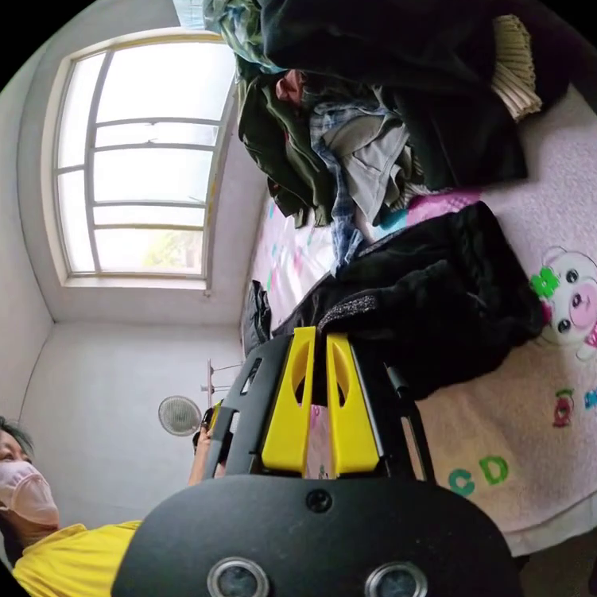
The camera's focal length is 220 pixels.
Distance from the point at (x=127, y=391) to the point at (x=215, y=340)? Answer in meters. 1.29 metres.
Is the point at (x=127, y=391) less than 1 metre out from the lens? No.
Please report the distance between the lens and the point at (x=196, y=362). Answer in meters. 2.53 metres.
Estimate the camera's range to the point at (x=140, y=216). Answer in meters. 2.10 metres.
How do the point at (x=402, y=194) and the point at (x=259, y=214) compare, which is closer to the camera? The point at (x=402, y=194).
how much further is the point at (x=215, y=340) than the point at (x=229, y=253) from the cam
Answer in meters. 0.45 metres.
